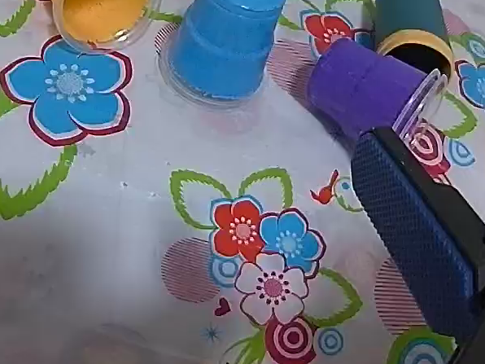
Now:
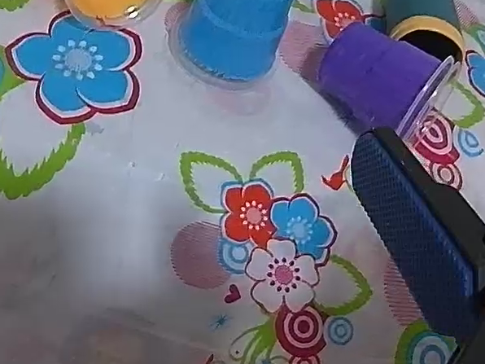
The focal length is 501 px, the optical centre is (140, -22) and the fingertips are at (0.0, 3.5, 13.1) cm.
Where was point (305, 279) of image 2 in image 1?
[294, 292]
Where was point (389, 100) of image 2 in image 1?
[376, 115]
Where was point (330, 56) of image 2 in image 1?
[318, 73]
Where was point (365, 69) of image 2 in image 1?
[353, 85]
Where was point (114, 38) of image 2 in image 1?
[105, 61]
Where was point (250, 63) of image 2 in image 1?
[237, 83]
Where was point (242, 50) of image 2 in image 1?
[229, 71]
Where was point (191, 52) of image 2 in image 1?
[180, 73]
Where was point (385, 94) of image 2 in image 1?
[372, 110]
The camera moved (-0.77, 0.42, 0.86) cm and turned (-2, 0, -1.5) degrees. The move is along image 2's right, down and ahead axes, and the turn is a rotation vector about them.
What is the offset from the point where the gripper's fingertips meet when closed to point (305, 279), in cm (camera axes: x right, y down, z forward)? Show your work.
In image 1: (294, 292)
Lens distortion: too large to triangulate
Estimated depth ≈ 21.4 cm
Right of the camera ≈ 8.5 cm
Down from the camera ≈ 15.5 cm
From the fingertips = (right, down, depth) − fingertips = (8.5, 15.5, 21.4) − (0.0, 3.5, 13.1) = (8.5, 12.0, 8.3) cm
Between the fingers? no
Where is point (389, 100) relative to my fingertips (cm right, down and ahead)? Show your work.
In image 1: (376, 115)
Lens distortion: too large to triangulate
Estimated depth ≈ 26.4 cm
Right of the camera ≈ 14.7 cm
Down from the camera ≈ 7.2 cm
From the fingertips = (right, down, depth) − fingertips = (14.7, 7.2, 26.4) − (0.0, 3.5, 13.1) = (14.7, 3.7, 13.3) cm
Between the fingers? no
